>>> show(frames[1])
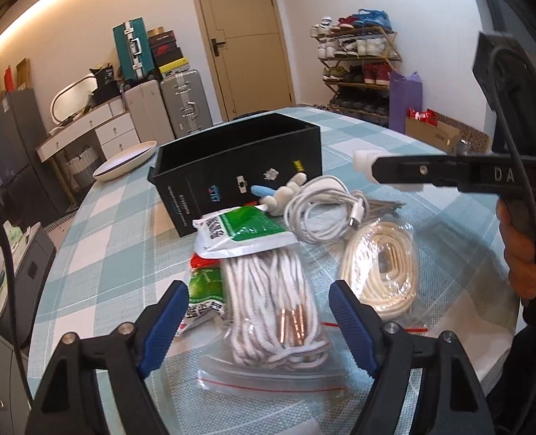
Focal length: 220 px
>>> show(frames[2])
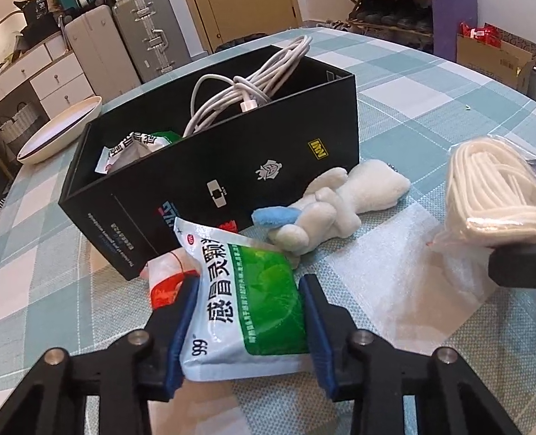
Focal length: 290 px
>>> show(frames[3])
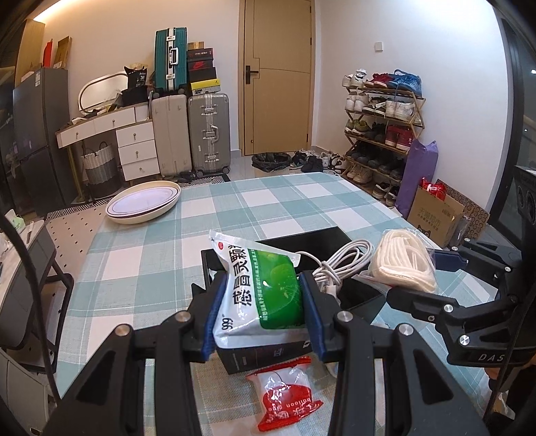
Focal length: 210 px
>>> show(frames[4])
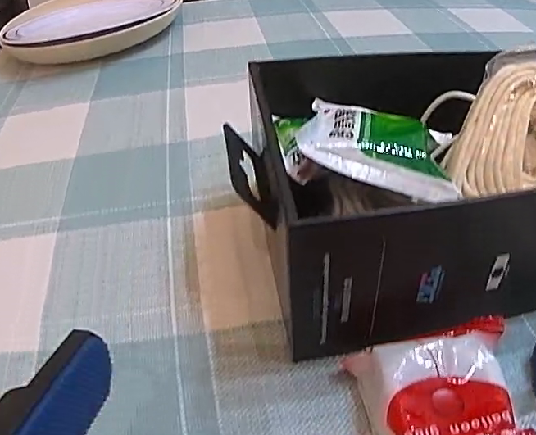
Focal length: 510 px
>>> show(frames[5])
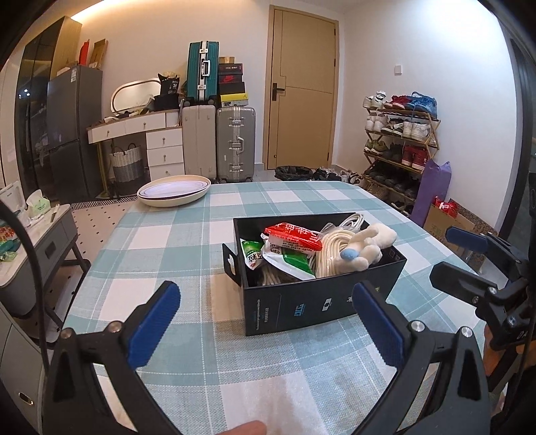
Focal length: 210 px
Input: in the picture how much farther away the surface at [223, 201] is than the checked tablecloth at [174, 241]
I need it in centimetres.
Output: 15.6
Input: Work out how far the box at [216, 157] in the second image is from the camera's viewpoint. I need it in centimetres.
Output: 14.5
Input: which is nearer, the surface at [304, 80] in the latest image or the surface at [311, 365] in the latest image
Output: surface at [311, 365] in the latest image
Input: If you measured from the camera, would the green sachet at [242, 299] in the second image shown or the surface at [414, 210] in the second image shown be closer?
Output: green sachet at [242, 299] in the second image shown
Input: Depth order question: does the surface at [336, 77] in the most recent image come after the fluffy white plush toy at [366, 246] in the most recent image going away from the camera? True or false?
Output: True.
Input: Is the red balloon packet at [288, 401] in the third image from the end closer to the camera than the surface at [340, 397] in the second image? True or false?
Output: False.
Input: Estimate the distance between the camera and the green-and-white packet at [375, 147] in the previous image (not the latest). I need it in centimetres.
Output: 18.7
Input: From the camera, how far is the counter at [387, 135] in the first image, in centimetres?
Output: 38.1
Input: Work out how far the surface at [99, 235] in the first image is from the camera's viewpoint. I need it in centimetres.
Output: 25.7
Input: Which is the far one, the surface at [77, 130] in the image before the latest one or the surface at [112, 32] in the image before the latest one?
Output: surface at [112, 32] in the image before the latest one
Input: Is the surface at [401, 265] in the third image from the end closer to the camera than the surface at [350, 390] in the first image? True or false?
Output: False.
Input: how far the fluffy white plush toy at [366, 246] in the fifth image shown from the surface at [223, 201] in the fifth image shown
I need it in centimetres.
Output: 37.1
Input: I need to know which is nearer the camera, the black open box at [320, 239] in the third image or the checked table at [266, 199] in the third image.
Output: black open box
